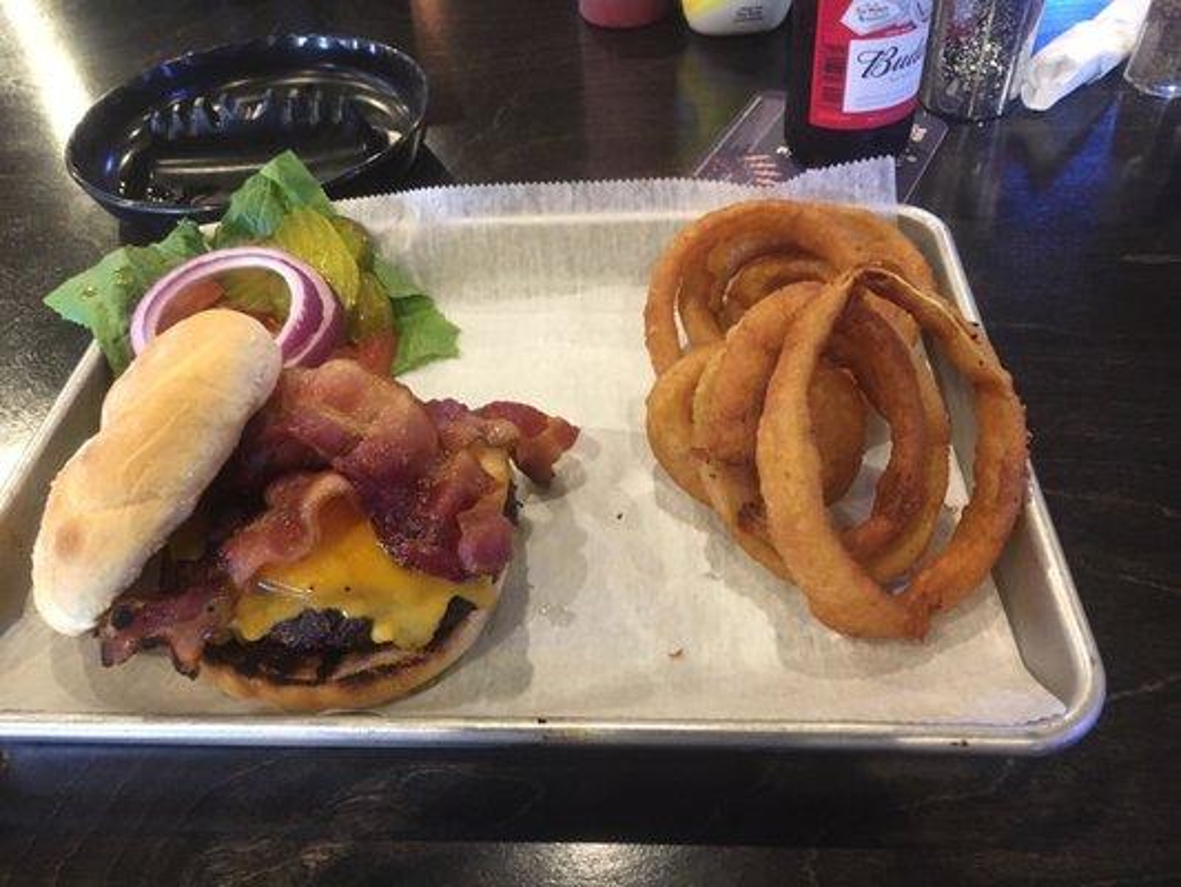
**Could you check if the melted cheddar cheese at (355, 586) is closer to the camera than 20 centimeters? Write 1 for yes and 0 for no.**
0

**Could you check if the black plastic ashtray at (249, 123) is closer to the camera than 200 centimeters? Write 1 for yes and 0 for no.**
1

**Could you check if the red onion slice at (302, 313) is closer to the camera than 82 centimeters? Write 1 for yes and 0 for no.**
1

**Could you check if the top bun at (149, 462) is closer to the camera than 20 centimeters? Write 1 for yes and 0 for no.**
0

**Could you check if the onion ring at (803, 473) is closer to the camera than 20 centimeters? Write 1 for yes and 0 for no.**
0

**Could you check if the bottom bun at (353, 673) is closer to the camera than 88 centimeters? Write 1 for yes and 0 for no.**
1

